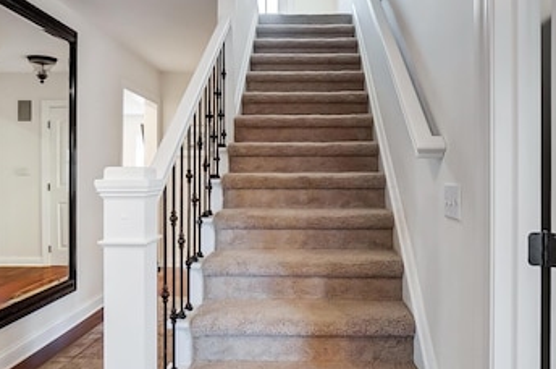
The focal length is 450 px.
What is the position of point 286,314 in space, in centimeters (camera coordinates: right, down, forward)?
(4, 54, 185)

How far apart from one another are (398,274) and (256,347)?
0.71 metres

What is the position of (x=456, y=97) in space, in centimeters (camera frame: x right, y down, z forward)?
(56, -27, 139)

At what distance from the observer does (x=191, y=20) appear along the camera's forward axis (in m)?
3.78

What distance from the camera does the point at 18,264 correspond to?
2.83m

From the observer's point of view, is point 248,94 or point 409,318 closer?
point 409,318

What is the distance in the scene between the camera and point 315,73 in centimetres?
370

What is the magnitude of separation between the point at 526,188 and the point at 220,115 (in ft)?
7.12

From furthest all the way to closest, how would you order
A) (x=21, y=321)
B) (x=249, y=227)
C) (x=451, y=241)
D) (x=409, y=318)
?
(x=21, y=321)
(x=249, y=227)
(x=409, y=318)
(x=451, y=241)

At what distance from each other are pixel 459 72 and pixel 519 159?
0.39 m

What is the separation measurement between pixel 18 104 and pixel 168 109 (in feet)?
9.08

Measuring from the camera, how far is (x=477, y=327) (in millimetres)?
1164

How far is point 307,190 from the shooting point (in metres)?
2.65

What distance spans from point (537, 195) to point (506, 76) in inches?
12.0

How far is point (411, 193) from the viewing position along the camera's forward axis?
1985mm

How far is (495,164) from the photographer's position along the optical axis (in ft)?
3.63

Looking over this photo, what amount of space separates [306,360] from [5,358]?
1935mm

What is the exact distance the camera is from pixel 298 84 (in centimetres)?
372

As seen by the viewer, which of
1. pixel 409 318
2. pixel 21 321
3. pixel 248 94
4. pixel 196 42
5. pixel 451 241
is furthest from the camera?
pixel 196 42

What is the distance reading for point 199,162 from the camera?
236 cm

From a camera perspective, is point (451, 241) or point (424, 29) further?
point (424, 29)

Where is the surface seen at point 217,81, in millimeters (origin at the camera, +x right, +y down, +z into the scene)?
(-370, -639, 2887)

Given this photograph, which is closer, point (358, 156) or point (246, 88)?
point (358, 156)
